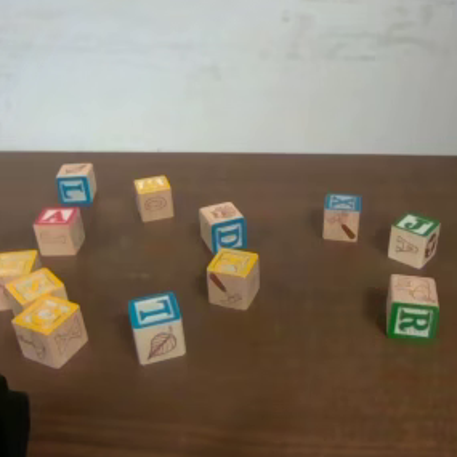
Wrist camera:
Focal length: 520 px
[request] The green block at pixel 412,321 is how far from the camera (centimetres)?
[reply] I'd estimate 34.0 centimetres.
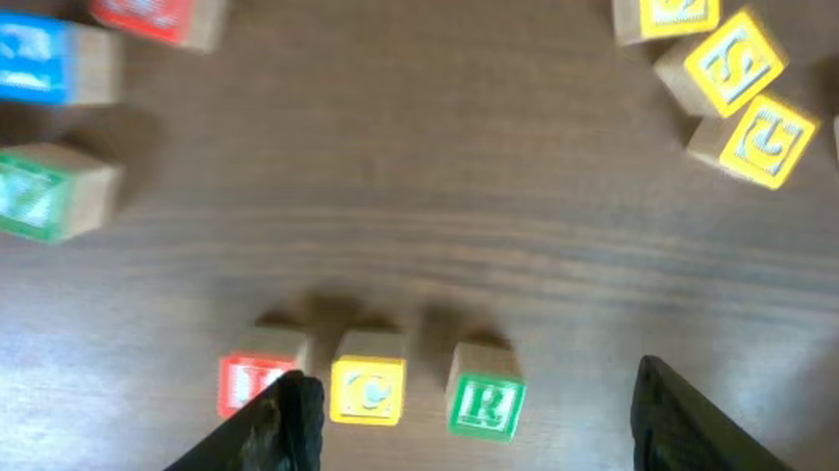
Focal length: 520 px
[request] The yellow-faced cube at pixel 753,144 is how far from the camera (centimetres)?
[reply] I'd estimate 21.2 centimetres.
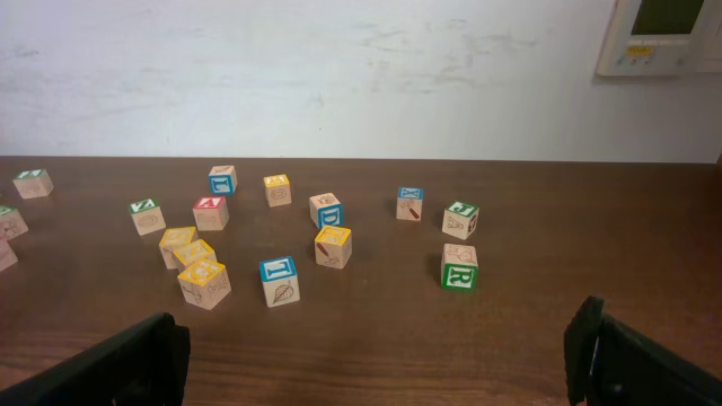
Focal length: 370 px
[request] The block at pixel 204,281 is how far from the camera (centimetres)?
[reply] I'd estimate 31.8 centimetres.
